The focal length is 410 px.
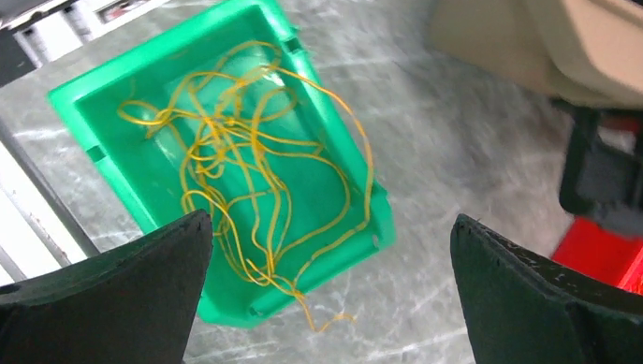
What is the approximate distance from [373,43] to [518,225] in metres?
0.19

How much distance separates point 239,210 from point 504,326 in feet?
0.73

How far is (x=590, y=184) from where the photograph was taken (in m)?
0.18

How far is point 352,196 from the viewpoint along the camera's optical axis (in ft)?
0.98

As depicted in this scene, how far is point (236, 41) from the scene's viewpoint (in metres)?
0.25

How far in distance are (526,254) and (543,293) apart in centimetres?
2.4

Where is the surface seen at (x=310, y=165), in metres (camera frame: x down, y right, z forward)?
(-0.012, -0.008, 0.294)

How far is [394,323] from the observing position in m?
0.33

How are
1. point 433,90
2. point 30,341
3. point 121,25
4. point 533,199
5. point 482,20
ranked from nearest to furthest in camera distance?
point 30,341
point 482,20
point 121,25
point 433,90
point 533,199

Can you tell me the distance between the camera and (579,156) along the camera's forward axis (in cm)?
18.1

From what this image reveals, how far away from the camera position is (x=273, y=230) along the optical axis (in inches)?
11.84

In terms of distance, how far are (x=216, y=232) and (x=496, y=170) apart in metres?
0.22

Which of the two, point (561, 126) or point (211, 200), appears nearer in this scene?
point (211, 200)

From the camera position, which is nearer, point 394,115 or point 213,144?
point 213,144

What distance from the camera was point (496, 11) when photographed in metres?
0.19

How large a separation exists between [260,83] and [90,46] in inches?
4.39

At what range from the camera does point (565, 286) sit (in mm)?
79

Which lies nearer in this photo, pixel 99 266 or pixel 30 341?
pixel 30 341

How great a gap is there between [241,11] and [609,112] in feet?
0.59

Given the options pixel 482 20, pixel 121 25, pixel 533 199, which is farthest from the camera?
pixel 533 199

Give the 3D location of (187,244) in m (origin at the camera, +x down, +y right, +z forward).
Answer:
(0.019, -0.041, 0.128)

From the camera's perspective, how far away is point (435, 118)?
0.30 meters

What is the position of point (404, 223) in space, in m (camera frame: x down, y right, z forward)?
(0.032, 0.066, 0.317)
